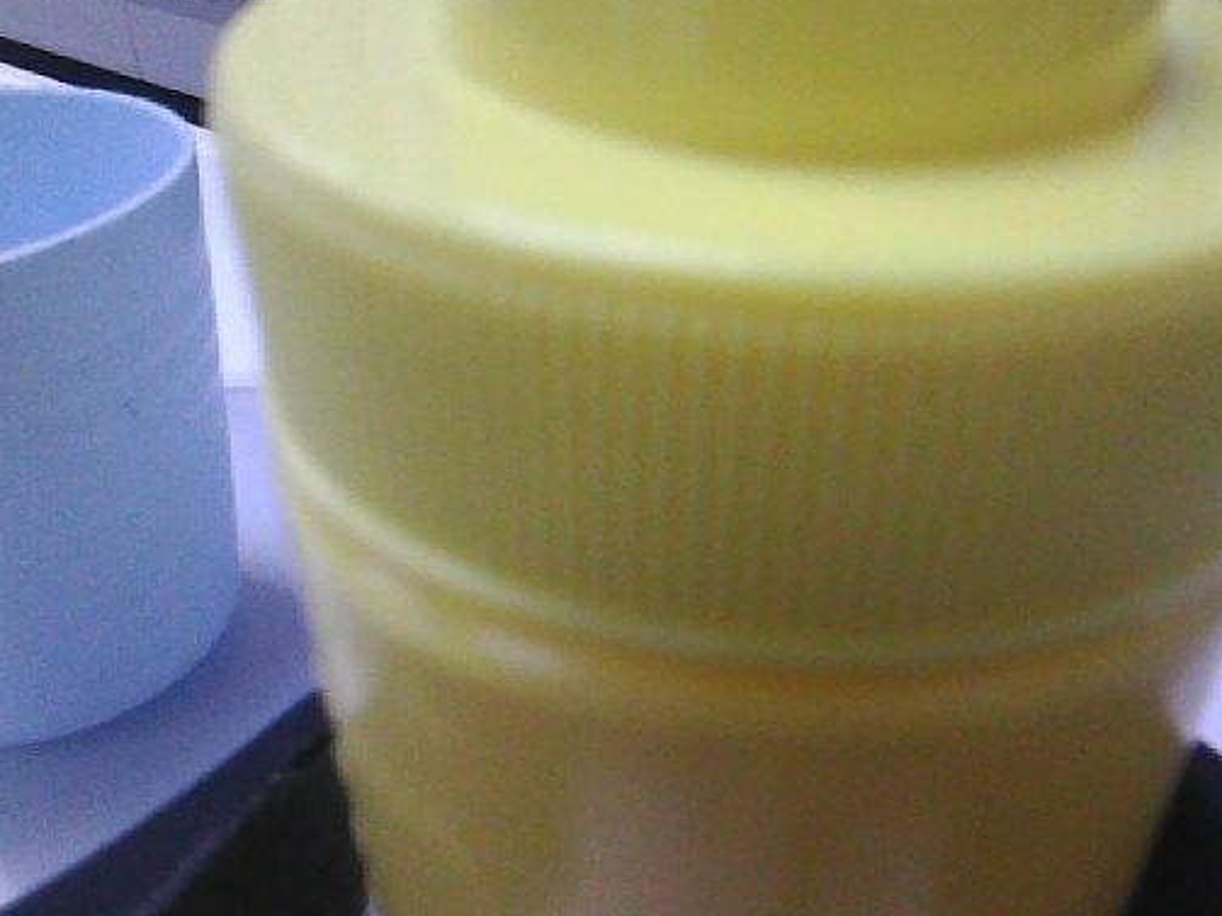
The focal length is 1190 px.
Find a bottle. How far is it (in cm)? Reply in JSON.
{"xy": [802, 292], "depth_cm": 6.3}
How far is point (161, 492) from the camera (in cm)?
17.4
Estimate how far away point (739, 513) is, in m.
0.06
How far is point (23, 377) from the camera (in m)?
0.15
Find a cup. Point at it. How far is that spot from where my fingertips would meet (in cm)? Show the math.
Where the fingertips would meet: at (742, 769), depth ≈ 11.7 cm
Cup: at (91, 543), depth ≈ 16.8 cm
Forward = object depth − fingertip depth = 16.8 − 11.7 = 5.1 cm
Right of the fingertips ≈ -8.9 cm
Down from the fingertips ≈ -1.8 cm
Distance = √(forward² + right² + down²) = √(5.1² + (-8.9)² + (-1.8)²) = 10.4 cm
